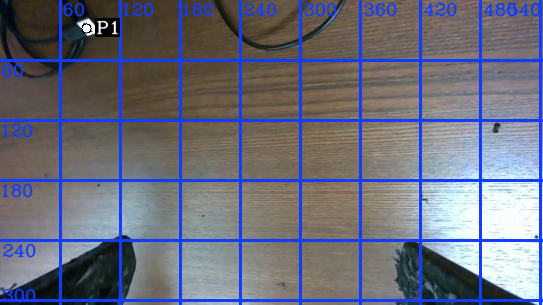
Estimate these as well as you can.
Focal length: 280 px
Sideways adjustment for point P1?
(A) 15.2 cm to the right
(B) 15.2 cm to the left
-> B
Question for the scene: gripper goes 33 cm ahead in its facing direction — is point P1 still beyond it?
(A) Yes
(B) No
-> B
